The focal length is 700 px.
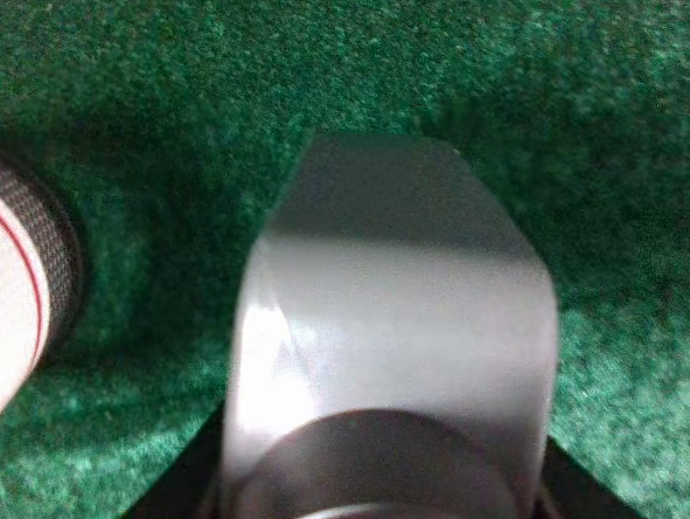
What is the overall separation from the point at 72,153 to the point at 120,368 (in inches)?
2.83

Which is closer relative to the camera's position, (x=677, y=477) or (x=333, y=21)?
(x=677, y=477)

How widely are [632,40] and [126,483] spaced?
0.220 m

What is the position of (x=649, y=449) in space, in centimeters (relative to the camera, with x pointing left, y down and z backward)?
(-4.8, 3.0, -11.3)

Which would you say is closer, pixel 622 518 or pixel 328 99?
pixel 622 518

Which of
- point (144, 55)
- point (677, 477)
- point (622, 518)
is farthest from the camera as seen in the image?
point (144, 55)

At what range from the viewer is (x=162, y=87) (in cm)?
21.1

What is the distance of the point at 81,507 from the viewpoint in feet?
0.310

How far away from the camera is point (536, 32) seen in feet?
0.704

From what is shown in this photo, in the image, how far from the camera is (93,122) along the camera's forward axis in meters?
0.213

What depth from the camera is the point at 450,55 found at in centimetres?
21.5

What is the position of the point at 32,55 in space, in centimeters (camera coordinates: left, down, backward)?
(9.1, -5.9, -20.6)

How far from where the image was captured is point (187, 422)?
0.242 metres

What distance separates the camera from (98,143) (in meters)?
0.214

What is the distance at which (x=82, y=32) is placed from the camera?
8.10 inches

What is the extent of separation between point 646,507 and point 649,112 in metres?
0.146

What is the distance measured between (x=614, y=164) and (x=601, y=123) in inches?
0.55

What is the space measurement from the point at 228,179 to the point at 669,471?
15.2 centimetres

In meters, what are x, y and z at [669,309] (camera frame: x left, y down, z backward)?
(-0.110, 0.017, -0.243)

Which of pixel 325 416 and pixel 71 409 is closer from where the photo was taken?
pixel 325 416

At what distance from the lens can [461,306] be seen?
7.7cm

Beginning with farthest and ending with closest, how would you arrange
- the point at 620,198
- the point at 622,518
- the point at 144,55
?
1. the point at 620,198
2. the point at 144,55
3. the point at 622,518

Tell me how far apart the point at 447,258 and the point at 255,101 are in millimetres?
147
